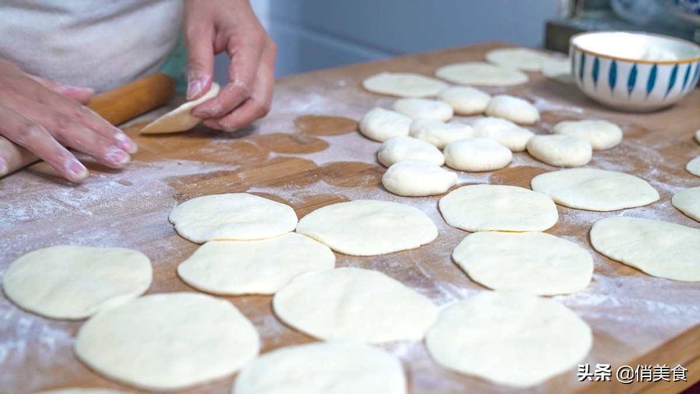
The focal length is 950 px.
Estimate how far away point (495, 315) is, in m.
0.546
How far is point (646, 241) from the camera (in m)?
0.629
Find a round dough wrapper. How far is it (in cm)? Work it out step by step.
Position in the image: (510, 338)
Endpoints: (427, 336), (592, 341)
Span in pixels = √((592 - 427)² + (341 - 336)²) = 165 px
Physical span ≈ 9.2 cm
Distance from the camera = focal length · physical span / span in pixels = 950 · 9.2 / 165 = 53.0 cm
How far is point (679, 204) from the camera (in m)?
0.688
